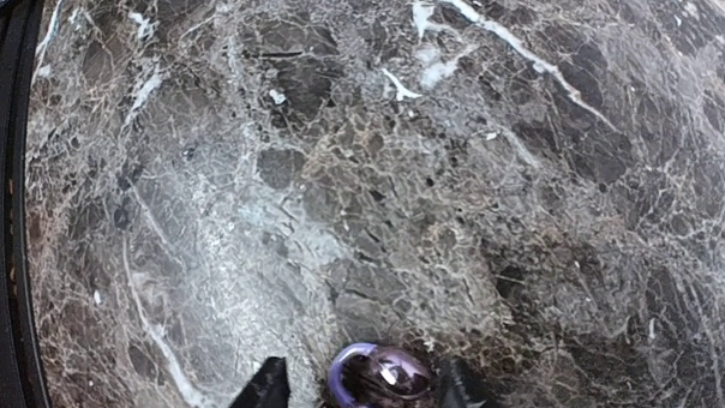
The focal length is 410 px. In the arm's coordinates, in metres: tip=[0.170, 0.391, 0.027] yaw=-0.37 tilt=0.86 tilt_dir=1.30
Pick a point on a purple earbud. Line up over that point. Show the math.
Purple earbud: pixel (395, 376)
Where the gripper would land: (370, 371)
Gap right in the picture ≈ 0.007 m
Gap up in the picture ≈ -0.002 m
Picture right, in the arm's axes = (cos(yaw), sin(yaw)) = (cos(-0.37), sin(-0.37)) = (0.932, -0.362)
Picture up, in the arm's axes = (-sin(yaw), cos(yaw)) = (0.362, 0.932)
Move = gap right · picture right + gap up · picture up = 0.007 · (0.932, -0.362) + (-0.002) · (0.362, 0.932) = (0.006, -0.004) m
Goal = tip + move = (0.170, 0.391) + (0.006, -0.004) = (0.176, 0.387) m
Distance to move = √(0.006² + (-0.004)²) = 0.007 m
Lined up before moving (within 0.02 m)? 0.007 < 0.02, so yes
